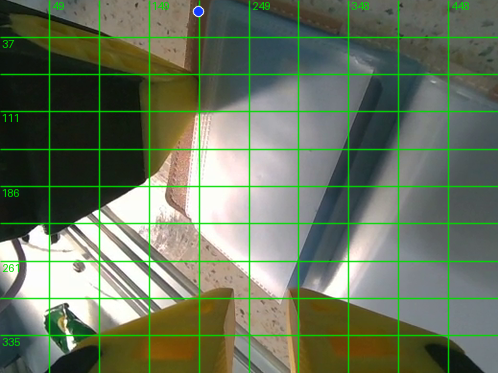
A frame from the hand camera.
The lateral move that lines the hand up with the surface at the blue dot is 2 cm left.
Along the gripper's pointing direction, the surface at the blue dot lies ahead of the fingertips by 8 cm.
